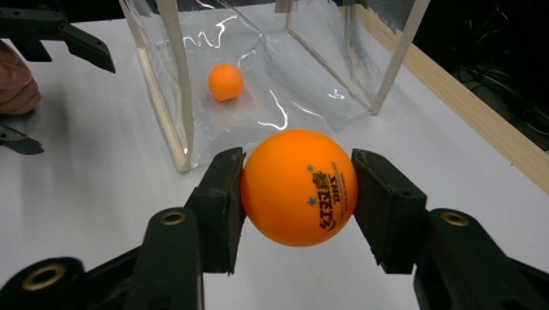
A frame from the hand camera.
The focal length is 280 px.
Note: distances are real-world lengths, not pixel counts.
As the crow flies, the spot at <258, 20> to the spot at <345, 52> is 14.2 cm.
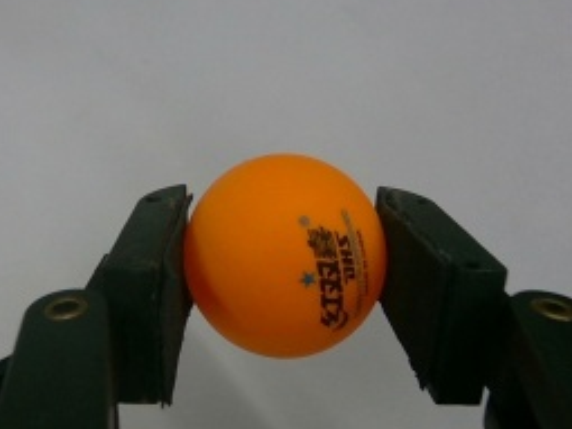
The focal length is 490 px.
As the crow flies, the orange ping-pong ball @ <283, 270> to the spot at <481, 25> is 23.8 cm.
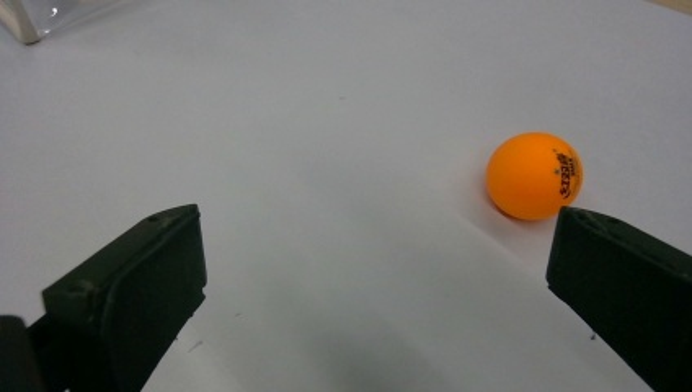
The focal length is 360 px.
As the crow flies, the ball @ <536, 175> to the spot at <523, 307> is 5.6 cm.
